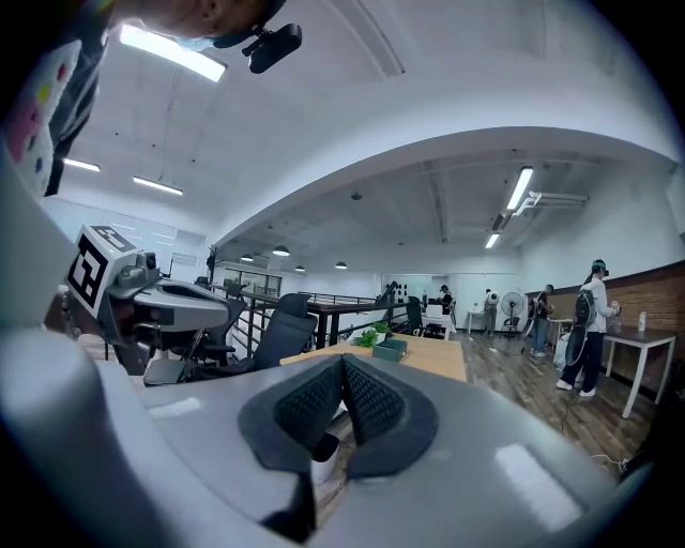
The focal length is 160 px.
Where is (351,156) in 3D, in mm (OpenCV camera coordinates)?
(84, -1032, 1237)

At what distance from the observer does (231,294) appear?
5.627 ft

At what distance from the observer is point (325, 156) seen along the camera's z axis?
4.926 feet

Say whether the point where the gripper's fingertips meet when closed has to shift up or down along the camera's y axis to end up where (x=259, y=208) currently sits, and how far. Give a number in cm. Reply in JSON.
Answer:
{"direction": "up", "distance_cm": 105.7}

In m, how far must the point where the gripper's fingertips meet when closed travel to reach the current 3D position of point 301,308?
1.074

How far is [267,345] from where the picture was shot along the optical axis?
1.121 m

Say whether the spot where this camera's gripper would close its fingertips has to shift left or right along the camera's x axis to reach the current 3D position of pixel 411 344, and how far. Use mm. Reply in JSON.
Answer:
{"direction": "right", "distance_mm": 577}

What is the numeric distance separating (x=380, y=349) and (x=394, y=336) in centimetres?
66.3

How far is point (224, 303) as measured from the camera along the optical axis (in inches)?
6.65

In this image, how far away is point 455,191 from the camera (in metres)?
2.884

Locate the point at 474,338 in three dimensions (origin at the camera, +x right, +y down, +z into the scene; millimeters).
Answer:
(4048, 1970, 3935)

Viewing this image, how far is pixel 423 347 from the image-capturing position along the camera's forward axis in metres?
1.119

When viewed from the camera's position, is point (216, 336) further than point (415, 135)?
Yes

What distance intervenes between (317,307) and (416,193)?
3469 millimetres

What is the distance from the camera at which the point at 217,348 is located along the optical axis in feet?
3.176

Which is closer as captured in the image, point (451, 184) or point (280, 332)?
point (280, 332)

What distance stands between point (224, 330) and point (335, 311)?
3.990 ft

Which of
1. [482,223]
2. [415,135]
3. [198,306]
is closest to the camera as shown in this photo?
[198,306]

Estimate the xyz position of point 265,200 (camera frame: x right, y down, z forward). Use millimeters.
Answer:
(-1111, -1078, 2123)

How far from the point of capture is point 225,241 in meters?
3.660

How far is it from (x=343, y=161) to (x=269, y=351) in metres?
1.701

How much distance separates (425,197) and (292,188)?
122.68 inches

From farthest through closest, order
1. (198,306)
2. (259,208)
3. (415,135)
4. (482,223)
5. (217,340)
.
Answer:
1. (482,223)
2. (259,208)
3. (217,340)
4. (415,135)
5. (198,306)

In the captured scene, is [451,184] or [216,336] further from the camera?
[451,184]

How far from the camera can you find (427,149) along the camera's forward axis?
3.021 feet

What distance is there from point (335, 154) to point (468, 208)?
12.552 feet

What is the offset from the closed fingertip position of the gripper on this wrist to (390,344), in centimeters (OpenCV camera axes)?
(32.9, 41.5, 90.4)
